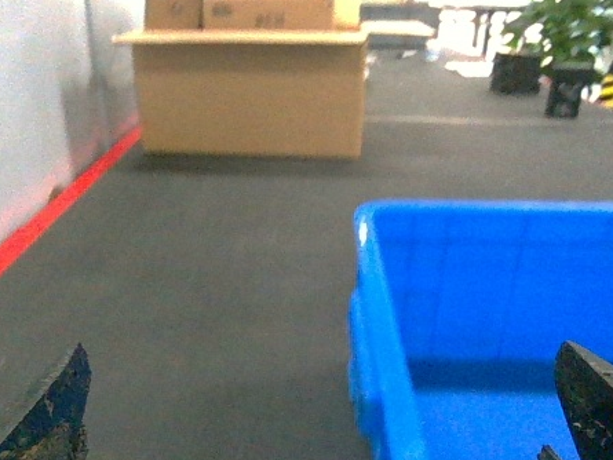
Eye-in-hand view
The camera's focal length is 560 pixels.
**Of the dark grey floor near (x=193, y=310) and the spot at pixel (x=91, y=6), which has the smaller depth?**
dark grey floor near (x=193, y=310)

